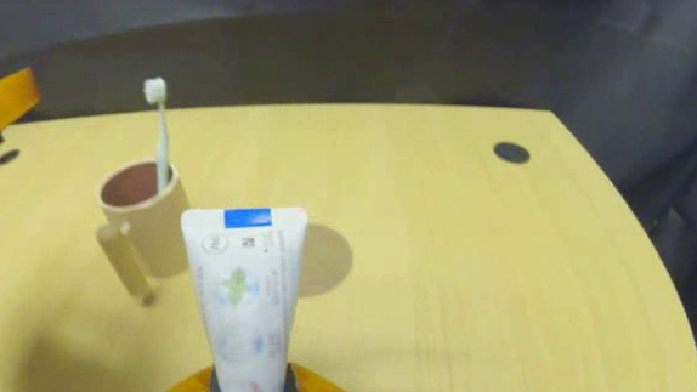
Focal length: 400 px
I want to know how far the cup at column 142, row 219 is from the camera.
27.3 cm

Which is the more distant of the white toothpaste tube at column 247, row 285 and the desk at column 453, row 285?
The desk

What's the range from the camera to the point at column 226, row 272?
9.4 cm

